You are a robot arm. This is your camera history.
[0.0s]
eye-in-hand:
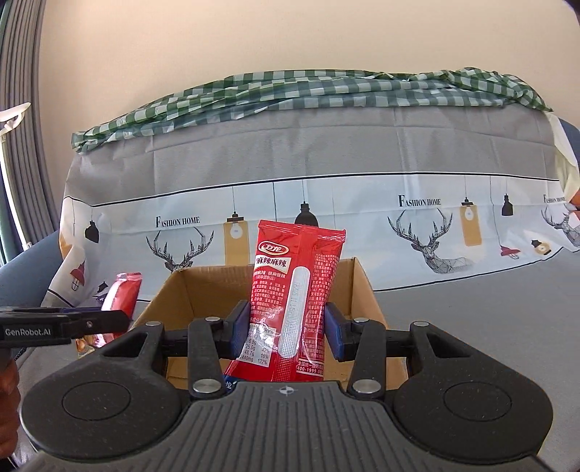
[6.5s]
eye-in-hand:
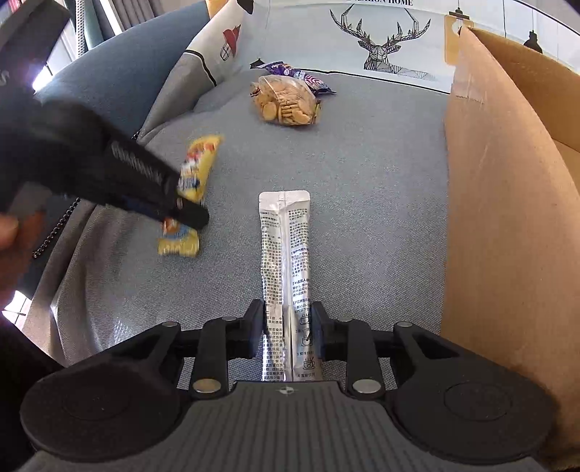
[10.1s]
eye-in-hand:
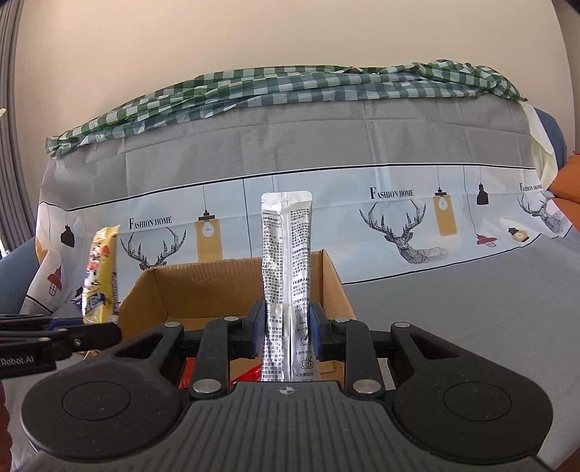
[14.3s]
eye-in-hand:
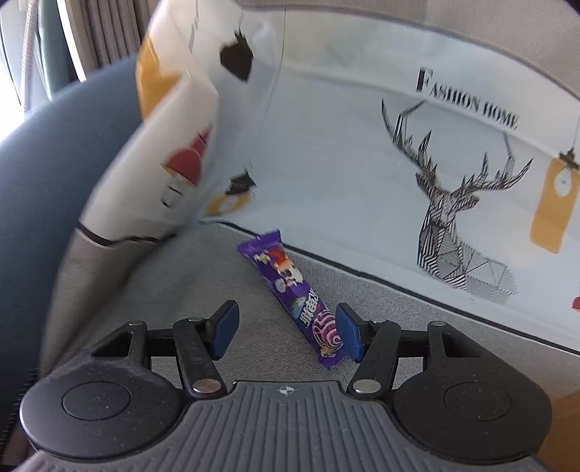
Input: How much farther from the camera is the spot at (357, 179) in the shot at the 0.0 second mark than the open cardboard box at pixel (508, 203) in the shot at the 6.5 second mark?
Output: 53.2 cm
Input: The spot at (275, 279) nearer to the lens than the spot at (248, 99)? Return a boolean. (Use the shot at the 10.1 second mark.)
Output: true
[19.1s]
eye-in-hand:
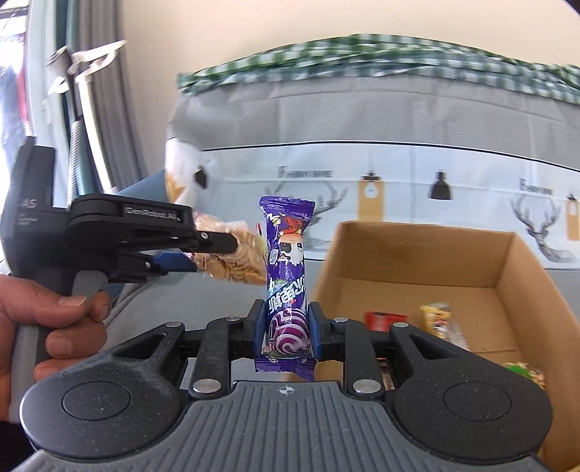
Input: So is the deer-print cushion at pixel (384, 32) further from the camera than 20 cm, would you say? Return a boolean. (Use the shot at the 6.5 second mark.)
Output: true
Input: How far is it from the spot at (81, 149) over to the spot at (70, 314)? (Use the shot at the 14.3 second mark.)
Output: approx. 12.3 cm
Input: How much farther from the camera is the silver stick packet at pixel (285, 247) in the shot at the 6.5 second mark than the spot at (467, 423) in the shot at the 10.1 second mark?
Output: 12.2 cm
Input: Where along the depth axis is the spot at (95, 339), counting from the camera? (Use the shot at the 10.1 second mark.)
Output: approx. 14.0 cm
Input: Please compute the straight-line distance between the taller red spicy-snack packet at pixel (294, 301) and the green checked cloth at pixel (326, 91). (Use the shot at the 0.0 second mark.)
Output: approx. 60.6 cm
